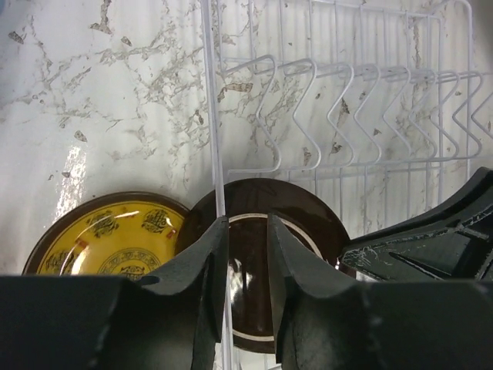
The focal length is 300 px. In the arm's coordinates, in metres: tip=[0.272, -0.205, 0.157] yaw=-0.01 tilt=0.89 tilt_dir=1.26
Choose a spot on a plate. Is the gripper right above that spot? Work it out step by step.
Plate: pixel (252, 198)
Spot straight below the gripper: (196, 200)
Error right in the picture ≈ 0.027 m
Error up in the picture ≈ 0.007 m
Picture right, in the arm's axes = (cos(yaw), sin(yaw)) = (cos(-0.01), sin(-0.01)) = (1.000, -0.010)
Picture up, in the arm's axes = (-sin(yaw), cos(yaw)) = (0.010, 1.000)
Move = error right × picture right + error up × picture up = 0.027 × (1.000, -0.010) + 0.007 × (0.010, 1.000) = (0.027, 0.007) m
Goal = tip + move = (0.272, -0.205) + (0.027, 0.007) = (0.299, -0.198) m
Distance to move = √(0.027² + 0.007²) = 0.028 m
Lined up (within 0.02 m)? 0.028 ≥ 0.02, so no
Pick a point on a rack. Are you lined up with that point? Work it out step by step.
Rack: pixel (358, 103)
Spot straight below the gripper: (196, 200)
Error right in the picture ≈ 0.180 m
Error up in the picture ≈ 0.104 m
Picture right, in the arm's axes = (cos(yaw), sin(yaw)) = (cos(-0.01), sin(-0.01)) = (1.000, -0.010)
Picture up, in the arm's axes = (-sin(yaw), cos(yaw)) = (0.010, 1.000)
Move = error right × picture right + error up × picture up = 0.180 × (1.000, -0.010) + 0.104 × (0.010, 1.000) = (0.181, 0.102) m
Goal = tip + move = (0.272, -0.205) + (0.181, 0.102) = (0.453, -0.103) m
Distance to move = √(0.181² + 0.102²) = 0.208 m
Lined up (within 0.02 m)? 0.208 ≥ 0.02, so no
